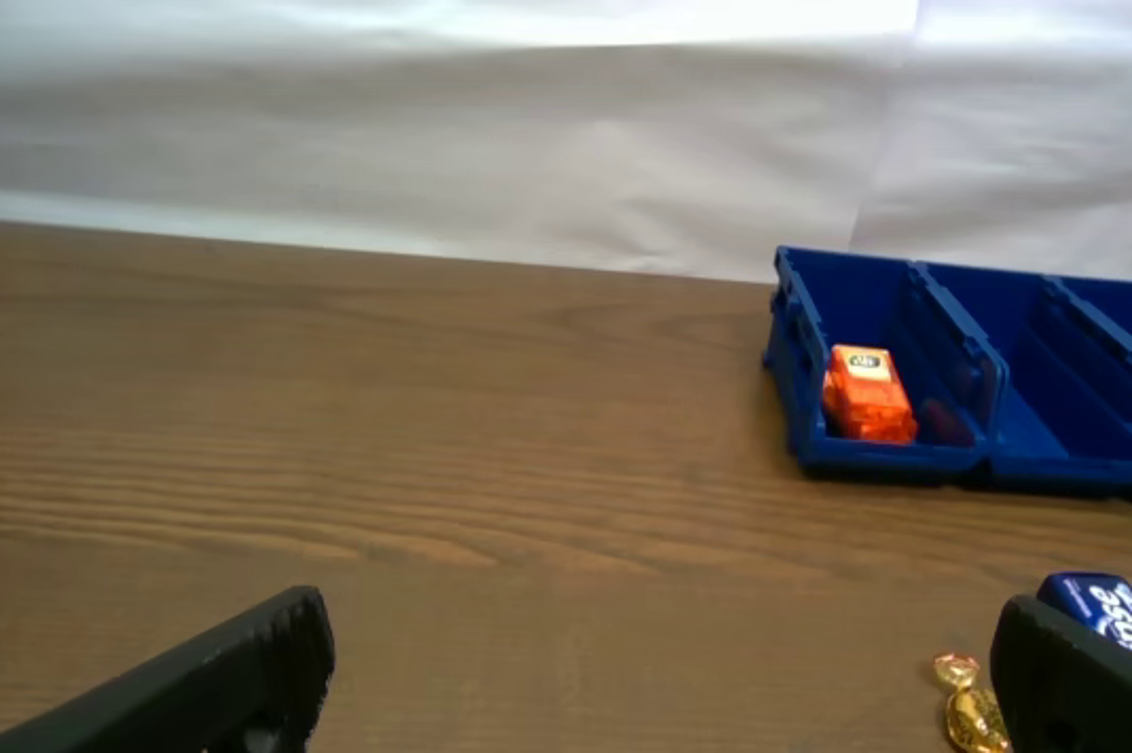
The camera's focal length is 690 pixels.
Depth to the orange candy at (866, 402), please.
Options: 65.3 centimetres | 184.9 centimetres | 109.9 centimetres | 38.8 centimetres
38.8 centimetres
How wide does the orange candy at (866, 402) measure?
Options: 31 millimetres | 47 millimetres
47 millimetres
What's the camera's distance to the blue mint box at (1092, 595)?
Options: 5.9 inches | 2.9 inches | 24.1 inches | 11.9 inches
11.9 inches
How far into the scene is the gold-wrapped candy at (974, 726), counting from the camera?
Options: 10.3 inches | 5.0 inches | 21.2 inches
10.3 inches
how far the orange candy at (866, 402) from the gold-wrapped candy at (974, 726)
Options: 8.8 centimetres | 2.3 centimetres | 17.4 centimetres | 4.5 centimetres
17.4 centimetres
